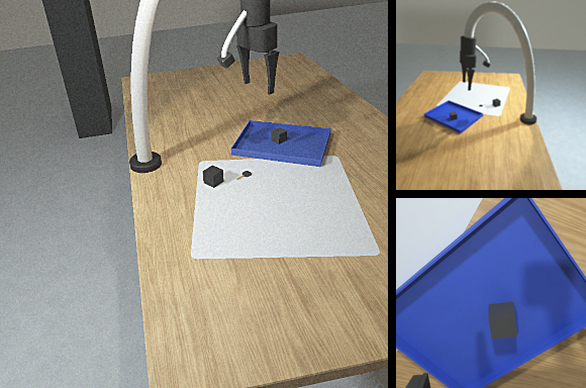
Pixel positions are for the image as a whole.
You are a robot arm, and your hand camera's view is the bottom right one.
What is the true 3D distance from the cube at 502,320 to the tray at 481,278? Straight line: 5.8 cm.
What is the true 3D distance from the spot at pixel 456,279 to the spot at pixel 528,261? Straight line: 9.0 cm.
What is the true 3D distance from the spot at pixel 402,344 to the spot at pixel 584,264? Straight line: 26.3 cm.
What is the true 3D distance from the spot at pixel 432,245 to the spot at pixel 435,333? Straight line: 12.6 cm.
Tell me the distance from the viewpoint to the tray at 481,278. Somewhere near 29.5 cm.
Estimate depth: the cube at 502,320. I'd say 28.5 cm.
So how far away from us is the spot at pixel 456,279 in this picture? About 29.6 cm.
